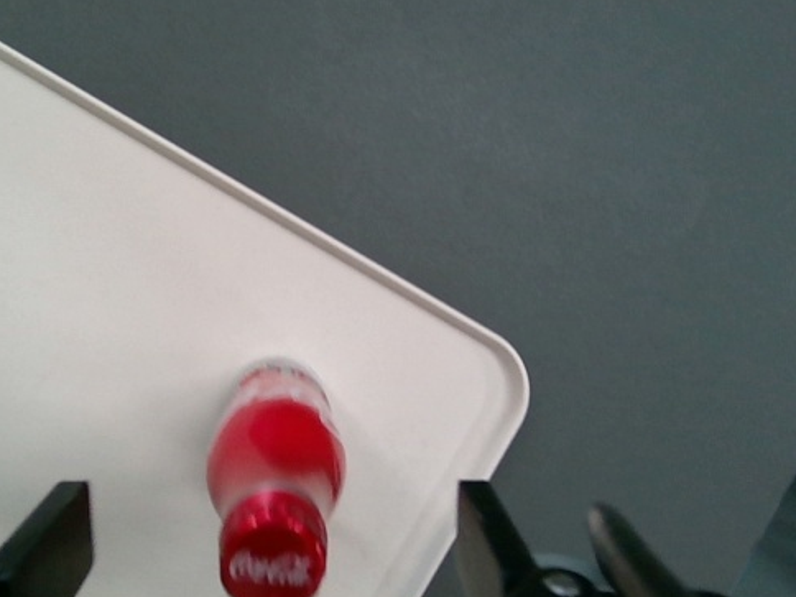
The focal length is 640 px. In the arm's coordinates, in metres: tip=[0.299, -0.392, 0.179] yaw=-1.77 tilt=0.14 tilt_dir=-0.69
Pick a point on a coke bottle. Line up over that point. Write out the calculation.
Coke bottle: at (273, 509)
Spot straight below the gripper: (267, 408)
Error right in the image: about 0.002 m
Error up in the image: about -0.019 m
Image right, in the arm's axes = (cos(yaw), sin(yaw)) = (cos(-1.77), sin(-1.77)) = (-0.198, -0.980)
Image up, in the arm's axes = (-sin(yaw), cos(yaw)) = (0.980, -0.198)
Move = error right * image right + error up * image up = 0.002 * (-0.198, -0.980) + (-0.019) * (0.980, -0.198) = (-0.019, 0.002) m
Goal = tip + move = (0.299, -0.392) + (-0.019, 0.002) = (0.280, -0.390) m
Length of the move = sqrt((-0.019)^2 + 0.002^2) = 0.019 m
Lined up already (within 0.02 m)? 0.019 < 0.02, so yes
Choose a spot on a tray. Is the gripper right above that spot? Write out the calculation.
Tray: at (20, 356)
Spot straight below the gripper: (267, 408)
Error right in the image: about -0.127 m
Error up in the image: about 0.014 m
Image right, in the arm's axes = (cos(yaw), sin(yaw)) = (cos(-1.77), sin(-1.77)) = (-0.198, -0.980)
Image up, in the arm's axes = (-sin(yaw), cos(yaw)) = (0.980, -0.198)
Move = error right * image right + error up * image up = -0.127 * (-0.198, -0.980) + 0.014 * (0.980, -0.198) = (0.039, 0.122) m
Goal = tip + move = (0.299, -0.392) + (0.039, 0.122) = (0.338, -0.270) m
Length of the move = sqrt(0.039^2 + 0.122^2) = 0.128 m
Lined up (within 0.02 m)? 0.128 >= 0.02, so no
